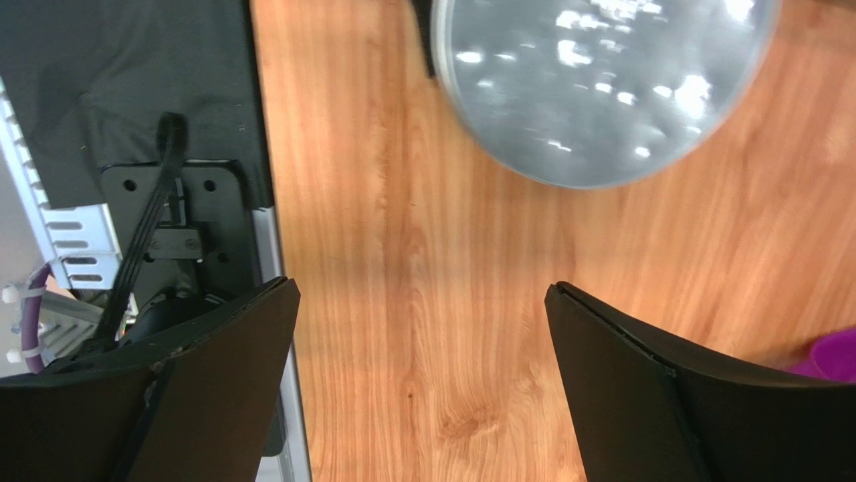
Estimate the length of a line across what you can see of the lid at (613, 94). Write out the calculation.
Real size ≈ 7.9 cm
Edges: (448, 94), (742, 94)
Apparent size = 742 − 448 = 294 px
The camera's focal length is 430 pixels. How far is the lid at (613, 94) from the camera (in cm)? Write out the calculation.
Distance = focal length × real size / apparent size = 430 × 7.9 / 294 = 11.6 cm
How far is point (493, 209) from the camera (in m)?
0.235
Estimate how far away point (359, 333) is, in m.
0.266
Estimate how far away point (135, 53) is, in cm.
19.8
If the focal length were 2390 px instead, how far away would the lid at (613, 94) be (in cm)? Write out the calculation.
Distance = focal length × real size / apparent size = 2390 × 7.9 / 294 = 64.2 cm
